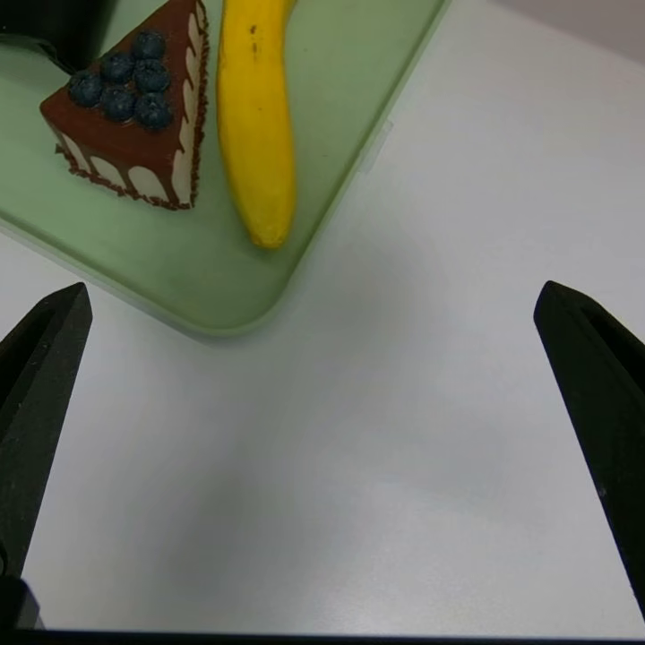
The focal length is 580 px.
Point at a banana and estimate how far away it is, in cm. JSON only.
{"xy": [253, 122], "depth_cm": 25.6}
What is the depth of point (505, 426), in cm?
26.5
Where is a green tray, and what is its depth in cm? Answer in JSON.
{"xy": [178, 261], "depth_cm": 28.6}
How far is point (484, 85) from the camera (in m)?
0.293
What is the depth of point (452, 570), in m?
0.256
